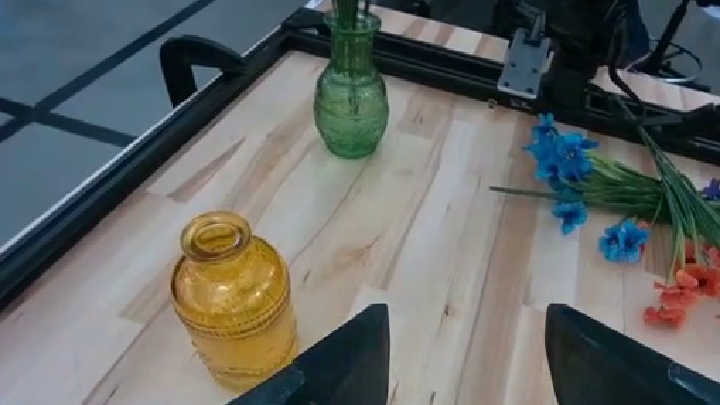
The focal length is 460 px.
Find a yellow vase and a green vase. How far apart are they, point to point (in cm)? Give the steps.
Yellow vase: at (231, 276), depth ≈ 24.5 cm
Green vase: at (351, 92), depth ≈ 43.9 cm
Difference in the image plane ≈ 16.8 cm
Depth difference = 43.9 - 24.5 = 19.4 cm
Distance = sqrt(difference in the image plane^2 + depth difference^2) = sqrt(16.8^2 + 19.4^2) = 25.7 cm
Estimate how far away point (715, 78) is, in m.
2.746
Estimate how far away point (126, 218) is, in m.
0.389
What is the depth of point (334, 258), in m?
0.393
